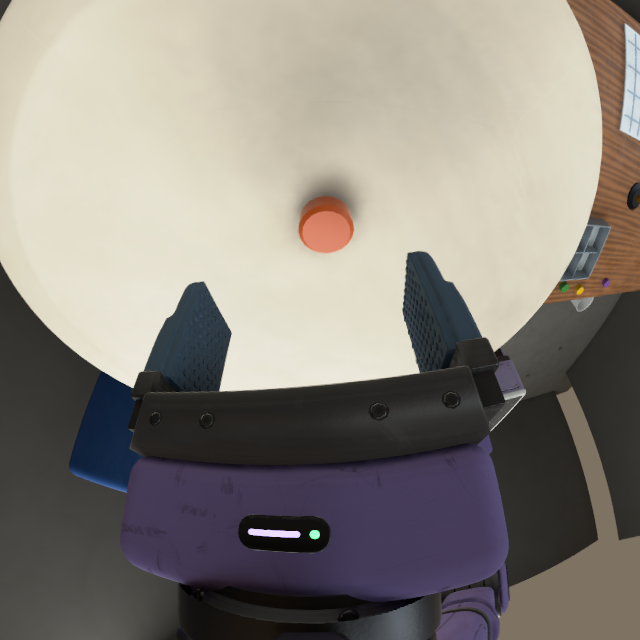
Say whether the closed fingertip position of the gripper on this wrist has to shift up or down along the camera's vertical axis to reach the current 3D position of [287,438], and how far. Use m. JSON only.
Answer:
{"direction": "down", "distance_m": 0.038}

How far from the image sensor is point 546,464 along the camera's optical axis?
2407mm

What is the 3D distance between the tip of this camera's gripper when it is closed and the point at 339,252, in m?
0.089

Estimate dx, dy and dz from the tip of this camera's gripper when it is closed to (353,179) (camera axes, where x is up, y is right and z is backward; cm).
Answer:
(8.0, 2.7, -3.4)

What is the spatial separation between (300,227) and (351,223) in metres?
0.032

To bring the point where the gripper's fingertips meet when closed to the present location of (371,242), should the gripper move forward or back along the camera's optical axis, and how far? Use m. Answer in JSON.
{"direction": "forward", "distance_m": 0.071}

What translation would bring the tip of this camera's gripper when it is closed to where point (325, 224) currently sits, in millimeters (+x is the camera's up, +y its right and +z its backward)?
(48, 9, -36)

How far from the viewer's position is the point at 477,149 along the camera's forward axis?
0.143 meters

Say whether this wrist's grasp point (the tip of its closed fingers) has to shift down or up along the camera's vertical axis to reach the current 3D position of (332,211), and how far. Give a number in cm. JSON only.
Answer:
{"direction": "up", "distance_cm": 5.5}

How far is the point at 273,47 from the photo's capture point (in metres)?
0.100

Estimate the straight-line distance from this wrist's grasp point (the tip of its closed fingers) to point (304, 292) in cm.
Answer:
10.7

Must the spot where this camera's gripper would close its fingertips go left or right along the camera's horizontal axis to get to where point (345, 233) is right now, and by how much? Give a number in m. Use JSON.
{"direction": "right", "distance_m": 0.022}

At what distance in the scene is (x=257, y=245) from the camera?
201 mm

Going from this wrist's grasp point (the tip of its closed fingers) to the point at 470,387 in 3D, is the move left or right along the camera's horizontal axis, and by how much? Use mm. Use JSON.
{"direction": "right", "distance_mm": 43}

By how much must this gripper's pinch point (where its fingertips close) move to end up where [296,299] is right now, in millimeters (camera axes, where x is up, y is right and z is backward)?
(7, -15, -111)

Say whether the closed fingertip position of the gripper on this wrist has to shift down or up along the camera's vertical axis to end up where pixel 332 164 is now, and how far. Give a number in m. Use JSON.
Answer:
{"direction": "up", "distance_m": 0.087}

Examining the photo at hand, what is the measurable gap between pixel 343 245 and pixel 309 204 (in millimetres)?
35

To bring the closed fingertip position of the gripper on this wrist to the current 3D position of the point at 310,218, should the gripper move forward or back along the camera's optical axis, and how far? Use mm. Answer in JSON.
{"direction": "forward", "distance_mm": 33}

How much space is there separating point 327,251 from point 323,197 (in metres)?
0.036

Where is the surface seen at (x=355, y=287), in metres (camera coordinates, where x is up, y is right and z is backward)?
(0.027, 0.030, -0.234)
